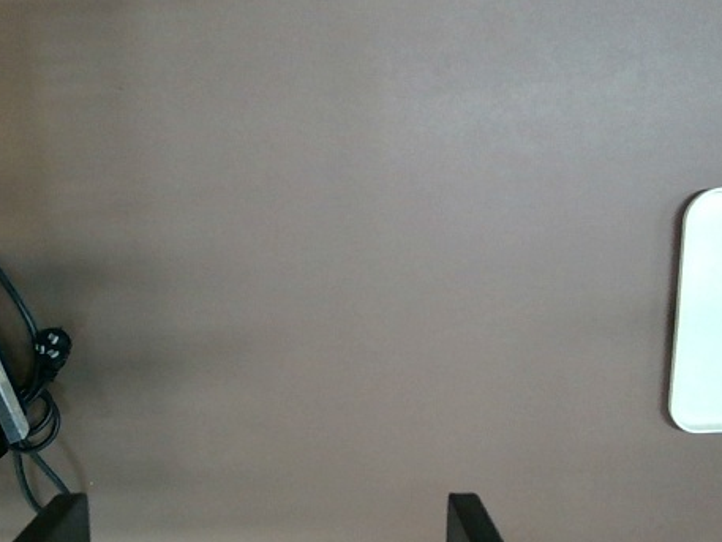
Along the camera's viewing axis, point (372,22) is 568 mm out.
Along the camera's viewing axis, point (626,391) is 655 mm out.
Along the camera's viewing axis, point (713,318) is 642 mm out.
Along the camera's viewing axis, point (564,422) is 658 mm out.
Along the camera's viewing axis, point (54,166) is 570 mm out.
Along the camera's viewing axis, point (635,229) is 620 mm out.
